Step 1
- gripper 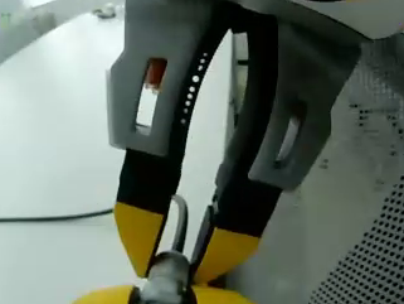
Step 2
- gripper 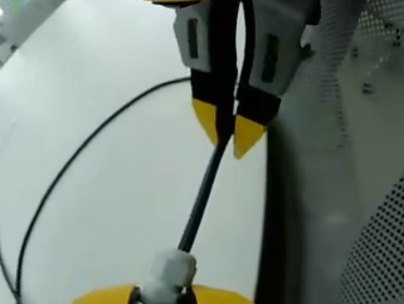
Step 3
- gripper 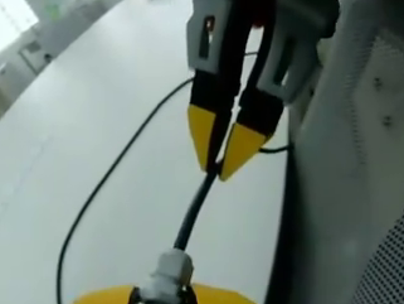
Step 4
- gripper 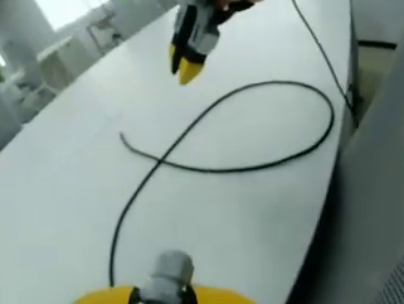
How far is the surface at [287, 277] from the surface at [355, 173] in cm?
16.2 cm
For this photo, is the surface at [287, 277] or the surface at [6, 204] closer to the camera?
the surface at [287, 277]
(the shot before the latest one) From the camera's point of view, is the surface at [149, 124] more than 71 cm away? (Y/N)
N
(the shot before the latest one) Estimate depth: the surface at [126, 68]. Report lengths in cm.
72.5 cm
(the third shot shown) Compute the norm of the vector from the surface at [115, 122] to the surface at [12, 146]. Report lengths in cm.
44.4 cm
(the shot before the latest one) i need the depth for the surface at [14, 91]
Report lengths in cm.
269.0 cm
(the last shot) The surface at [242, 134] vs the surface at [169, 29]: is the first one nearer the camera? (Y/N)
Y
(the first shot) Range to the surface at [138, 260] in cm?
10.7 cm
